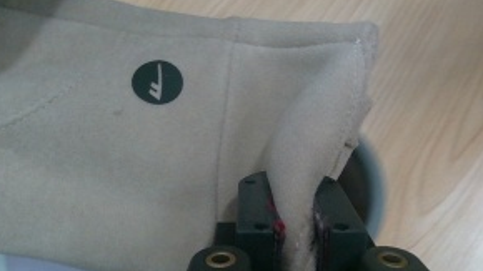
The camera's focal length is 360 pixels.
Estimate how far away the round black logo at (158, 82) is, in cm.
14.4
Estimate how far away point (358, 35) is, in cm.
13.5
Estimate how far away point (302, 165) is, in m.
0.102
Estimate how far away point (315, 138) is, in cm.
10.8
